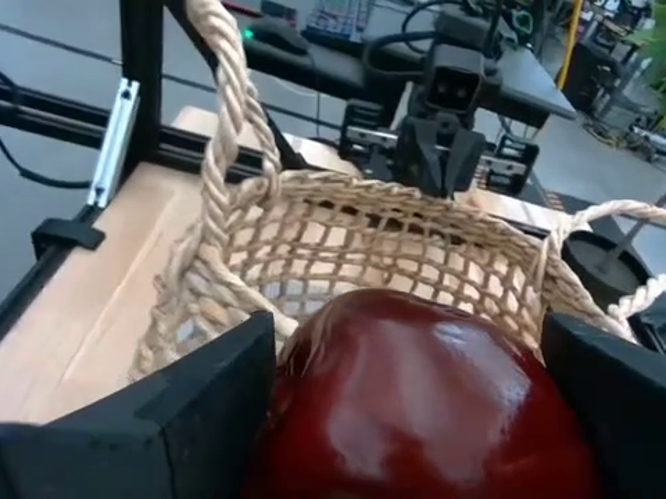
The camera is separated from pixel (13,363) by 38.2 centimetres.
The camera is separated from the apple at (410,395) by 7.6 centimetres.
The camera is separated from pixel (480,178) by 43.6 centimetres.
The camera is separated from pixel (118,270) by 47.6 centimetres.
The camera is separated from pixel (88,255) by 48.1 centimetres.
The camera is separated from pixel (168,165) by 62.4 centimetres.
